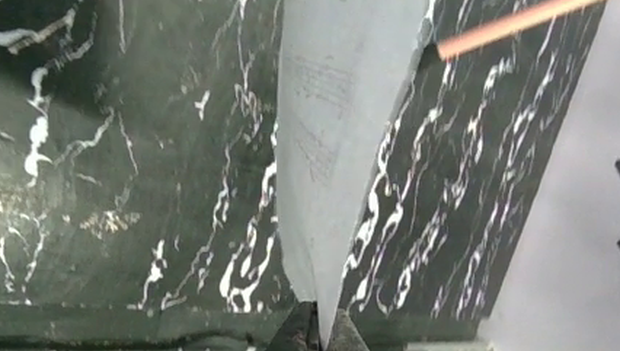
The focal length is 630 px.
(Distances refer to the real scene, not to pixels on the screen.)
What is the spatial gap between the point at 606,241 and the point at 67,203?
705 millimetres

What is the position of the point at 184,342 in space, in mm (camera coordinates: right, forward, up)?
(-88, 432, -117)

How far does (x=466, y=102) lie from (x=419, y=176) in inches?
3.69

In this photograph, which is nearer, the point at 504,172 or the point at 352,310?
the point at 352,310

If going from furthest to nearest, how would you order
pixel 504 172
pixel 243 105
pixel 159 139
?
pixel 504 172
pixel 243 105
pixel 159 139

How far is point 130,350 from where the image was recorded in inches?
15.64

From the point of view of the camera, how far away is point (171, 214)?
392 millimetres

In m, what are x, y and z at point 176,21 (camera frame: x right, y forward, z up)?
(-0.073, 0.360, 0.084)

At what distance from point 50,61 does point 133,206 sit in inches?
3.71

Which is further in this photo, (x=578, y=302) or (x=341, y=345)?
(x=578, y=302)

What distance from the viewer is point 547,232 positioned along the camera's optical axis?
0.86 m

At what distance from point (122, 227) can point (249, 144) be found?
10.2 cm

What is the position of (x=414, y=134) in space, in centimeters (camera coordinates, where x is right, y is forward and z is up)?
(9.5, 57.7, 3.6)

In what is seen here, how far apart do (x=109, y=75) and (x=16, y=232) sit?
94 millimetres

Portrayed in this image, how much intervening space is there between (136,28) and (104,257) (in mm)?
128

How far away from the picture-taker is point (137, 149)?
362mm

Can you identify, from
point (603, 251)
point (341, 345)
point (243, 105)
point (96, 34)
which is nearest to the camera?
point (341, 345)

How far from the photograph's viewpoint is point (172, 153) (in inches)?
14.96

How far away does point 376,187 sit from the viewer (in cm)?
55.5

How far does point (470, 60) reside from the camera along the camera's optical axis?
2.022 feet

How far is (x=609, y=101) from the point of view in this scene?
0.84 m

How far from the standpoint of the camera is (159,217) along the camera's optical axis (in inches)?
15.18
